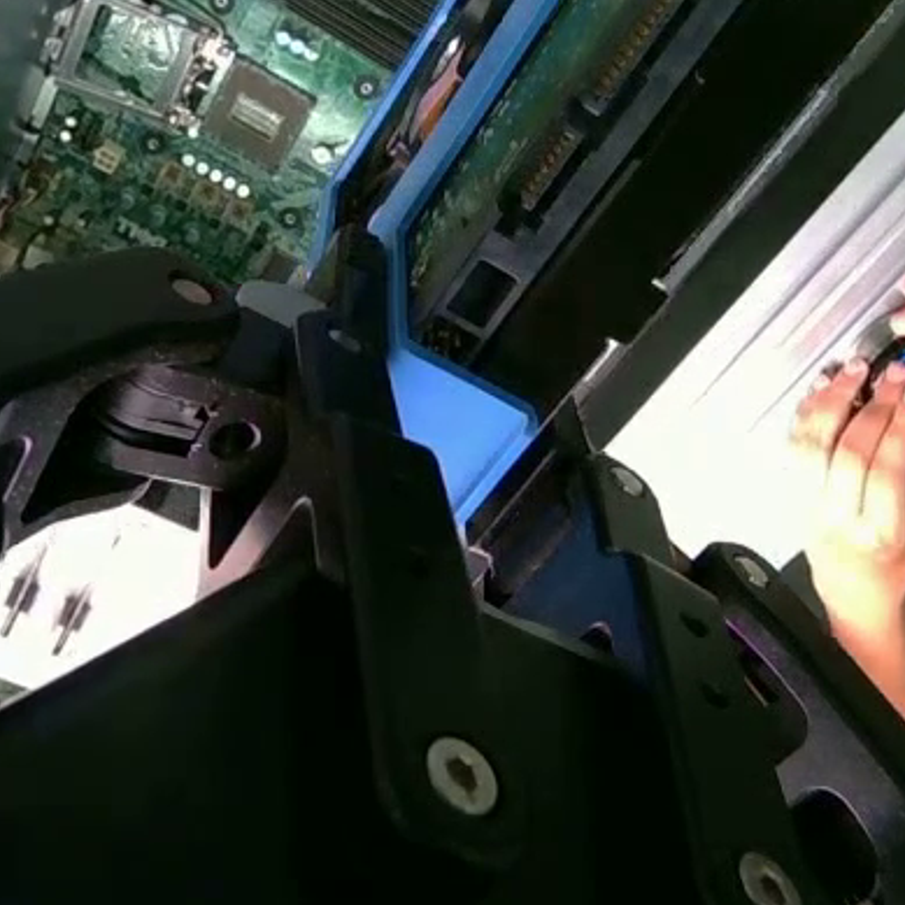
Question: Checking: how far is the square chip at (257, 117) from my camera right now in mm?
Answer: 433

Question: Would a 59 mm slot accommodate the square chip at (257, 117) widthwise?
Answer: Yes.

